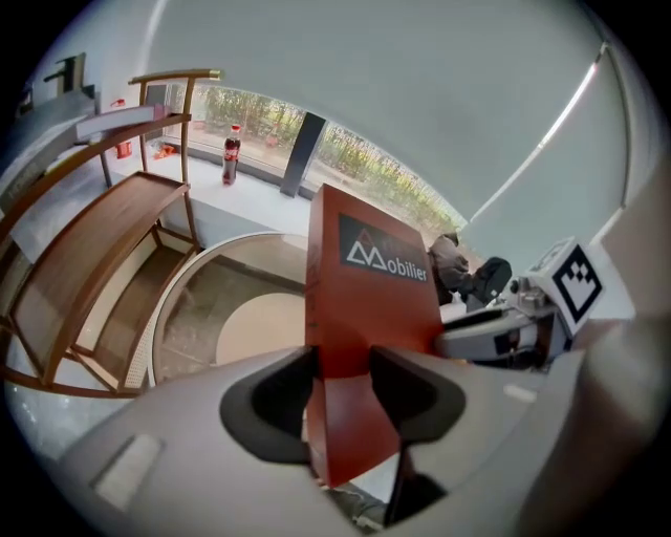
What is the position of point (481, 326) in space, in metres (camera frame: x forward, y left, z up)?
(0.114, -0.132, -0.054)

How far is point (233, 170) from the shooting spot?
491 mm

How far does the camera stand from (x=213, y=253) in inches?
11.89

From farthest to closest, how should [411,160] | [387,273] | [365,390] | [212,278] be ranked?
[212,278]
[411,160]
[387,273]
[365,390]

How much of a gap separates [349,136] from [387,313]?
0.758 m

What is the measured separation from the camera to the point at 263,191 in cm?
60.5

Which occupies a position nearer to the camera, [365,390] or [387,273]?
[365,390]

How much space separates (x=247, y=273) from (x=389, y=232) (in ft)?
2.534

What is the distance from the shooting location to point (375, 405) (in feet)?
0.316

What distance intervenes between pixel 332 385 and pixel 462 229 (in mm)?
952

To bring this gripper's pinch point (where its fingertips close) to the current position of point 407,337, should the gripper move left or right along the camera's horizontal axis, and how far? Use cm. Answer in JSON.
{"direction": "right", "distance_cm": 4.8}

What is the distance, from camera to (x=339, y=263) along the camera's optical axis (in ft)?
0.356

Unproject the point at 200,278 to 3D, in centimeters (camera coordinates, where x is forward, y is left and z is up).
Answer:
(60.1, 66.4, -4.5)

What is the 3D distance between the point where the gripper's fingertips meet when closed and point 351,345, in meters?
0.011

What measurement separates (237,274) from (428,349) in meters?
0.836

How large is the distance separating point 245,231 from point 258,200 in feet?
0.463

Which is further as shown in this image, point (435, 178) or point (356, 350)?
point (435, 178)

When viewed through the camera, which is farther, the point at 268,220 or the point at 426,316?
the point at 268,220

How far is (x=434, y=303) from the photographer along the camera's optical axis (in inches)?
5.93

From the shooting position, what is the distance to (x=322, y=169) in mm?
696

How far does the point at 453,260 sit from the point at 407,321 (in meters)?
0.858

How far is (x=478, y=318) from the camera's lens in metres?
0.161

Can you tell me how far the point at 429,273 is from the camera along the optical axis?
158 mm

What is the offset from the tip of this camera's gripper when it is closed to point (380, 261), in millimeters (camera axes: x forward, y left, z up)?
(15, -23, 59)

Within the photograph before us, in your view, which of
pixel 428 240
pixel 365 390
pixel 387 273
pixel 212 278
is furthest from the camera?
pixel 428 240

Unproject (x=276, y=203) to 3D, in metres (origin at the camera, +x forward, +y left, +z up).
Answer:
(0.596, 0.268, 0.268)

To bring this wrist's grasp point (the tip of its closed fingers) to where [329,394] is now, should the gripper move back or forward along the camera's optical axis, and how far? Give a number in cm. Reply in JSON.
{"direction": "back", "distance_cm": 2.5}
